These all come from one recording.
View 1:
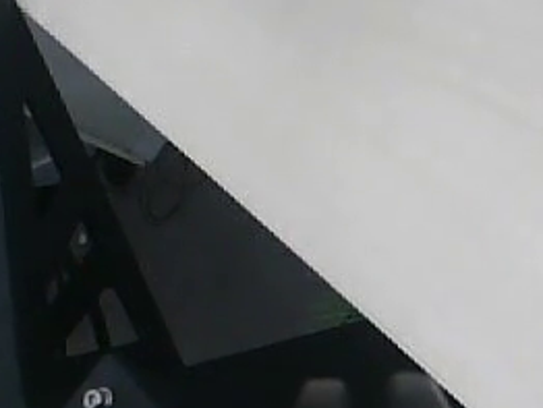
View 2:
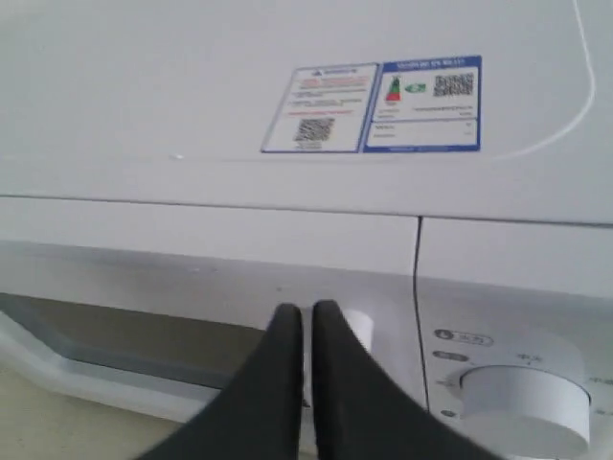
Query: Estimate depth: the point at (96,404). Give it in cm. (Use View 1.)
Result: From the look of it, the point at (96,404) is 35.9 centimetres from the camera.
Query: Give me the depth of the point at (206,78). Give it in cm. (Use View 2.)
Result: The camera's distance to the point at (206,78) comes out to 28.1 centimetres.
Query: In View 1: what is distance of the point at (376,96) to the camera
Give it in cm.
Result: The scene depth at the point at (376,96) is 38.2 centimetres.
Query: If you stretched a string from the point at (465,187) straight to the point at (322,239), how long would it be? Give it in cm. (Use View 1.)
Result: The point at (465,187) and the point at (322,239) sit about 5.8 centimetres from each other.
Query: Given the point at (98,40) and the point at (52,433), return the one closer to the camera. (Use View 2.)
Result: Of the point at (98,40) and the point at (52,433), the camera is closer to the point at (98,40).
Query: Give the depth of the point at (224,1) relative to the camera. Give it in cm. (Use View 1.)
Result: The range from the camera to the point at (224,1) is 43.6 centimetres.
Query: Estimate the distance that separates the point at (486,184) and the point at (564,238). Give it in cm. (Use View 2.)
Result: Going straight from the point at (486,184) to the point at (564,238) covers 3.3 centimetres.
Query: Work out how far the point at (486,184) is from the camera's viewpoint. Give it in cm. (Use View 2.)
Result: Along the camera's viewing axis, the point at (486,184) is 17.5 centimetres out.
